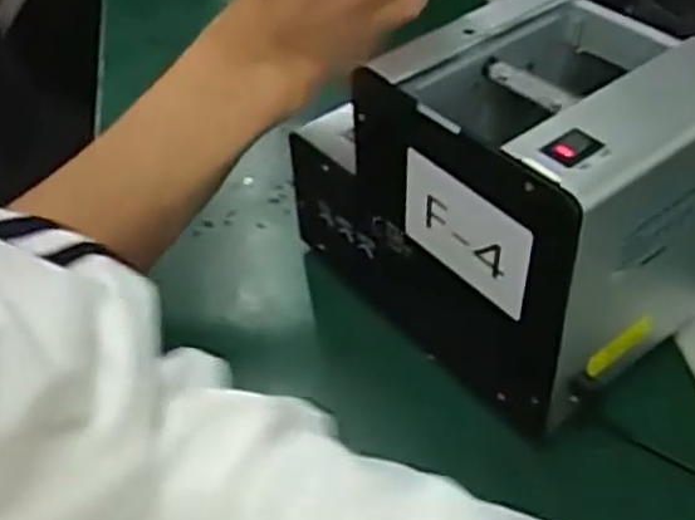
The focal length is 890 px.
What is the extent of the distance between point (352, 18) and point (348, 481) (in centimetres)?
21.5

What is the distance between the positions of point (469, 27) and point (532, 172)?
0.104 m

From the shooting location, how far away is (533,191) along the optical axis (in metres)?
0.317

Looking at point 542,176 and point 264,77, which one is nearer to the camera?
point 542,176

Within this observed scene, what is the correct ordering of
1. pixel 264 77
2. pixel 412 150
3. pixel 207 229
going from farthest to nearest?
pixel 207 229
pixel 264 77
pixel 412 150

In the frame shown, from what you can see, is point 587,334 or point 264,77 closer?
point 587,334

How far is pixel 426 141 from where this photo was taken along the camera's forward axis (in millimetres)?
357

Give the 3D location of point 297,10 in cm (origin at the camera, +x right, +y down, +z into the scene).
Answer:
(-2.3, -11.2, 39.8)

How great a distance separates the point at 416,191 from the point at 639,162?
96 millimetres

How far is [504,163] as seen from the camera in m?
0.323

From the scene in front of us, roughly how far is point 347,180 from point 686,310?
18.4 cm

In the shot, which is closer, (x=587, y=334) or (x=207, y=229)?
(x=587, y=334)

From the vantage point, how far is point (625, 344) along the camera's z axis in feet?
1.324

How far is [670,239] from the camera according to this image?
0.370 m

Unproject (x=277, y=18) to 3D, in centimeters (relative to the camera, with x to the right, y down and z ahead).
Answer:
(-3.2, -11.1, 40.7)

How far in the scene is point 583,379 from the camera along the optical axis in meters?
0.390

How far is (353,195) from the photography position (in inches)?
16.77

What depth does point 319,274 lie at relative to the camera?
1.604 ft

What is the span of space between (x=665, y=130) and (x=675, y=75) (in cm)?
3.5

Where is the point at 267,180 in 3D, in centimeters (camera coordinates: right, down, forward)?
(-5.0, -5.0, 55.3)

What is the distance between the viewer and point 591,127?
0.330m

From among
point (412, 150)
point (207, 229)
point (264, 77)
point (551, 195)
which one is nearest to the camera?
point (551, 195)

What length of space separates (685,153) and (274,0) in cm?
18.8
